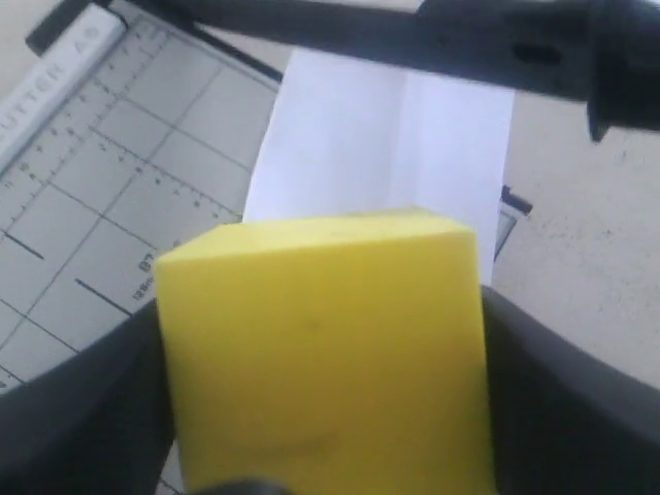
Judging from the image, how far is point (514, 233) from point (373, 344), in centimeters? approx. 17.4 centimeters
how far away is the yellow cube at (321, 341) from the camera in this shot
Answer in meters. approx. 0.097 meters
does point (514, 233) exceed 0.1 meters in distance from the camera yes
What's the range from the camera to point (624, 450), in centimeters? approx. 6.8 centimeters
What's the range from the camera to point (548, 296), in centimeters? approx. 23.9 centimeters
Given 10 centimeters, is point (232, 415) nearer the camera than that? yes
